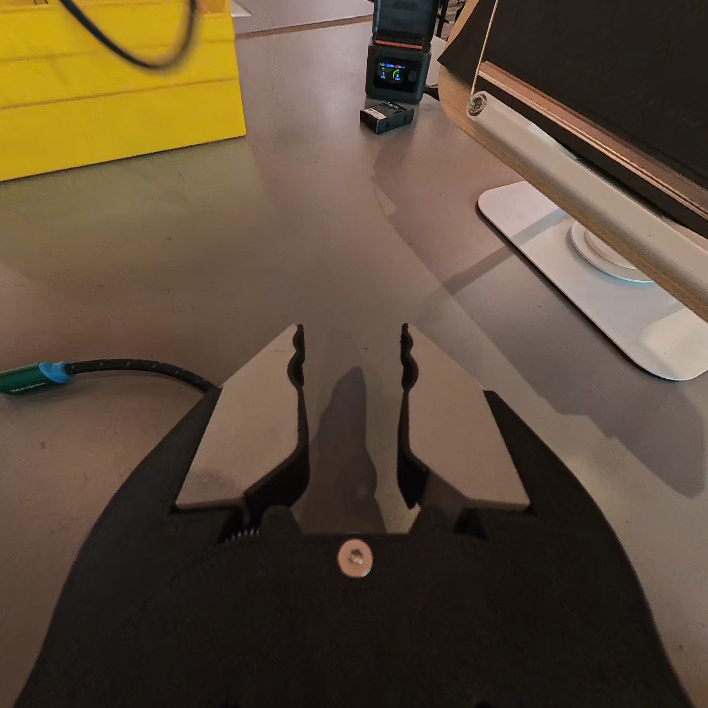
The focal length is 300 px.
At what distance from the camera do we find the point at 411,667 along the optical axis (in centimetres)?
3.9

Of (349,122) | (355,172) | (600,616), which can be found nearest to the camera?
(600,616)

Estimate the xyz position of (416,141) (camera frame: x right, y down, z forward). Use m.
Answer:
(0.073, -0.248, 0.347)

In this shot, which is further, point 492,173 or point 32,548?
point 492,173

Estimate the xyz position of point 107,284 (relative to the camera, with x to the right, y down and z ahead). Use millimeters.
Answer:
(-180, -51, 217)

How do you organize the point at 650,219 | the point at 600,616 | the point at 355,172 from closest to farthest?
the point at 600,616, the point at 650,219, the point at 355,172

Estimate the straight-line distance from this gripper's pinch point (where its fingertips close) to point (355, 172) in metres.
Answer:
0.233

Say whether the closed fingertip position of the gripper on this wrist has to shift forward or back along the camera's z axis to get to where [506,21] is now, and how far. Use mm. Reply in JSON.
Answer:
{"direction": "forward", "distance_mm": 36}

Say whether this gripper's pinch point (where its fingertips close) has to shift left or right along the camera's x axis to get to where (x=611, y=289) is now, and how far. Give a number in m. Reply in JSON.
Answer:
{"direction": "right", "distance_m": 0.209}

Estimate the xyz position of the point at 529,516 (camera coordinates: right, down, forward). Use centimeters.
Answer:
(3.5, 3.3, 6.0)

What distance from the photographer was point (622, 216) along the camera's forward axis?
0.472 feet

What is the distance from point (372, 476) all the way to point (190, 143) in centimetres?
36.4

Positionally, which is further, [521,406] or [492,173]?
[492,173]

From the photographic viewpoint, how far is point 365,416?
0.180m

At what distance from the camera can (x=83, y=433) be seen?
0.543 feet

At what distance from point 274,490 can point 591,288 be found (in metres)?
0.284

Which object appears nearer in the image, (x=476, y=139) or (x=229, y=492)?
(x=229, y=492)

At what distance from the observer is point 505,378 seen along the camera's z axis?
0.199 meters

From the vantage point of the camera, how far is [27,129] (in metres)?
0.244

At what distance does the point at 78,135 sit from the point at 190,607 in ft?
1.261

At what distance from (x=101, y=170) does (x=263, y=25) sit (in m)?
0.444

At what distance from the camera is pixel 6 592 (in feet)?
0.428

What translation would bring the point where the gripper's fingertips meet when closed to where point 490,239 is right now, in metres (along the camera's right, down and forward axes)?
(0.124, -0.089, 0.116)

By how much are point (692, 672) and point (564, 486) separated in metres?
0.166

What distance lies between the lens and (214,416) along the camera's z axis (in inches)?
3.26

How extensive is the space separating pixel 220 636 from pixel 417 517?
0.120ft

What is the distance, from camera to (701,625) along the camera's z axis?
14.0 centimetres
